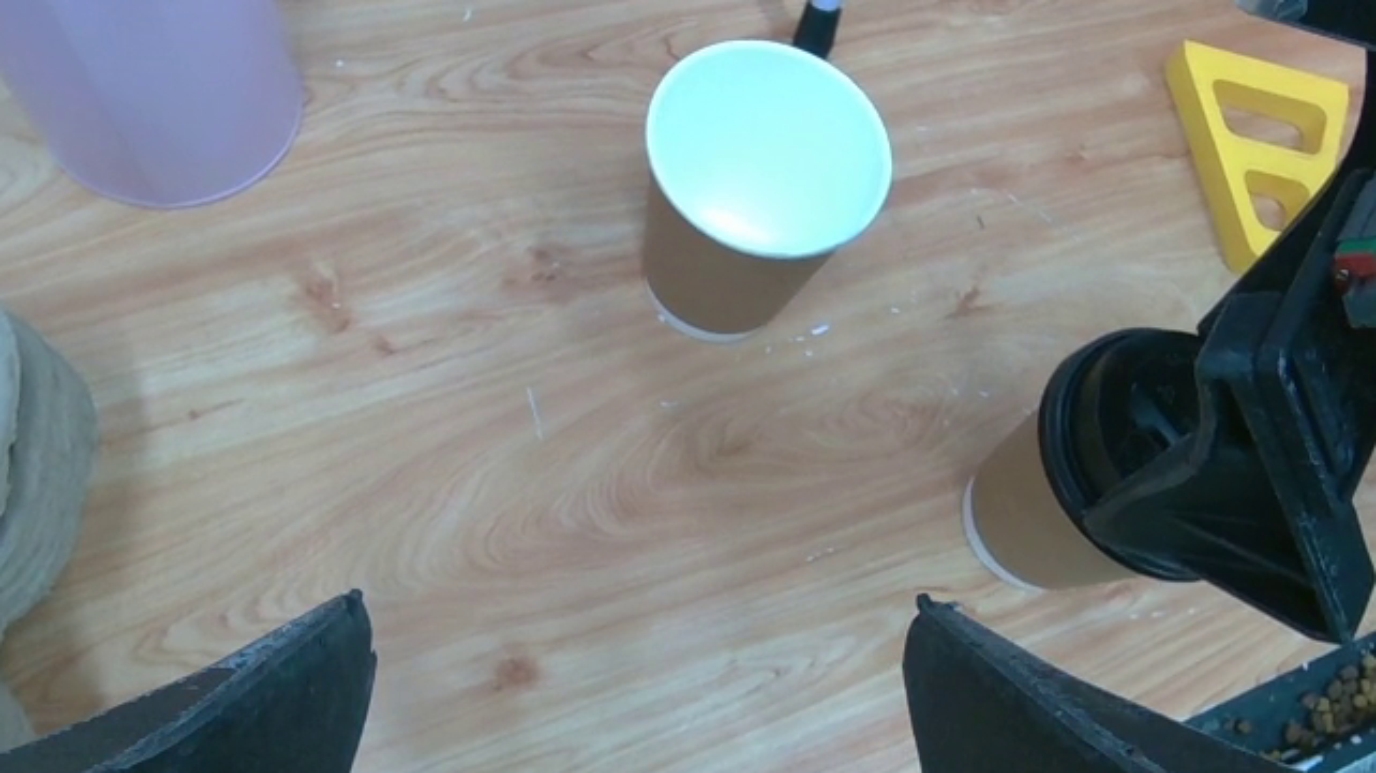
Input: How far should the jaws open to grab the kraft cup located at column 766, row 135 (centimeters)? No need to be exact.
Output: That'd be about 8 centimeters.
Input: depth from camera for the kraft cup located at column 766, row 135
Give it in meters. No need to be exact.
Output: Estimated at 0.32 meters.
